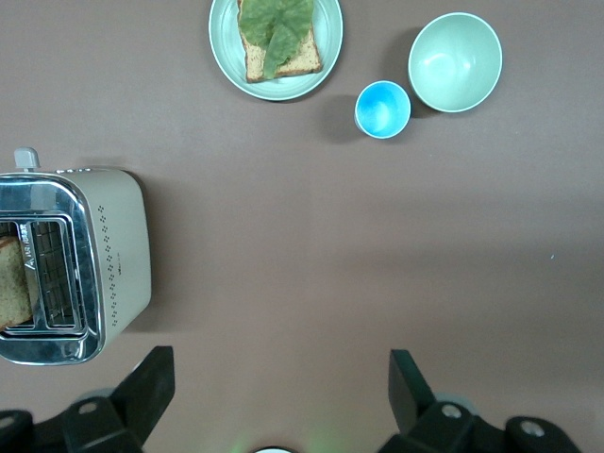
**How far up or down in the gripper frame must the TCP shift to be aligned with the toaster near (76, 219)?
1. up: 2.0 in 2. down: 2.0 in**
1

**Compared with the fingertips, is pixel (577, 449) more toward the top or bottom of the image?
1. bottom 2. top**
1

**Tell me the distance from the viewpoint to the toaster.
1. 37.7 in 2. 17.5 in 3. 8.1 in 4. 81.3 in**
2

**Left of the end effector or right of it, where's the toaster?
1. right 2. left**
2

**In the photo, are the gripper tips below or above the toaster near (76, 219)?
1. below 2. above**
1

